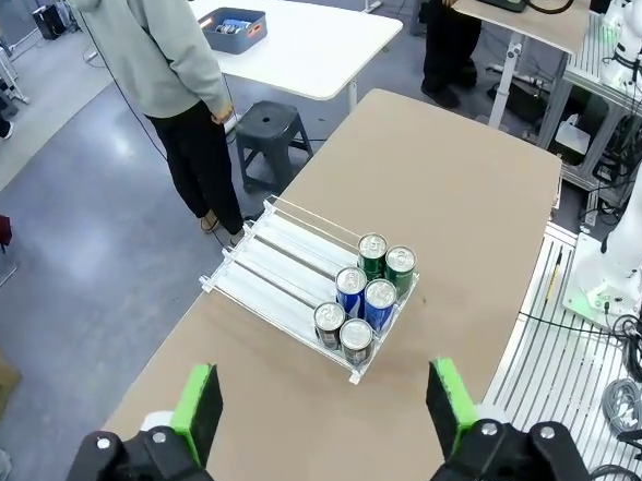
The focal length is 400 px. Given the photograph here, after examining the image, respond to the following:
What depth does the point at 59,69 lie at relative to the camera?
11.003ft

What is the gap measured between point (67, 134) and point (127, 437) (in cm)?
289.1

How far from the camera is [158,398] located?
0.688 meters

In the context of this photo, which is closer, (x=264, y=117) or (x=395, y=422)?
(x=395, y=422)

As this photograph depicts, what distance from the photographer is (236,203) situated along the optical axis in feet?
5.649

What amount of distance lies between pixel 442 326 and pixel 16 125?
4.060 metres

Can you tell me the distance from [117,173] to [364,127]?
195.1 centimetres

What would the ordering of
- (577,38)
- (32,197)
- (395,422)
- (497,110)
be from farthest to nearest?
(32,197) → (497,110) → (577,38) → (395,422)

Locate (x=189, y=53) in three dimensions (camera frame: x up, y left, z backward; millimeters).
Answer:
(522, 368, -973)

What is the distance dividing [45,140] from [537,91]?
3.932 meters

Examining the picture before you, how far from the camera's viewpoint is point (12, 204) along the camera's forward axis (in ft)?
7.573

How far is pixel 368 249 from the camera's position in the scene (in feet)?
2.187

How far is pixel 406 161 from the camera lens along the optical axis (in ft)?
3.119

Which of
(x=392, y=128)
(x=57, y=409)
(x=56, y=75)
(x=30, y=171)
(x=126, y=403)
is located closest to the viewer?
(x=126, y=403)

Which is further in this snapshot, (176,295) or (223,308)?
(176,295)

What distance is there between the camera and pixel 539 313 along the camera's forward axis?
851 mm

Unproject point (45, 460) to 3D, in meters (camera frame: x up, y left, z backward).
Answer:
(-1.068, 1.349, -1.352)

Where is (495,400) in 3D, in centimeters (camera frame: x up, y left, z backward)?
(-35.2, -38.3, -75.6)

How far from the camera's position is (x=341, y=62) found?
122.7 centimetres

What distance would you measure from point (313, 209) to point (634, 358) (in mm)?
891

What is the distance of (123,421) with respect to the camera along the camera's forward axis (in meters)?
0.663

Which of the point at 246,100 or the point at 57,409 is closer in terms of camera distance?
the point at 57,409

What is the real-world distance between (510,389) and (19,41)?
6513 mm
